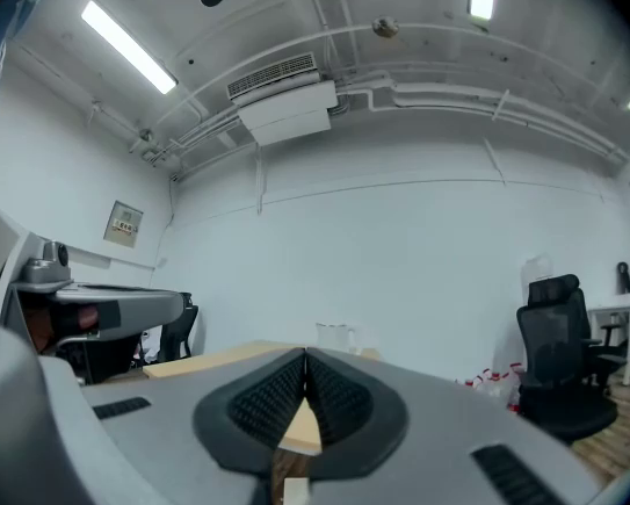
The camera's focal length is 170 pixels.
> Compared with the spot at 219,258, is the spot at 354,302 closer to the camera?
yep
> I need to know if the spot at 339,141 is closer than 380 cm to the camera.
yep
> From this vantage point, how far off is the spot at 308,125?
Estimated at 153 cm.
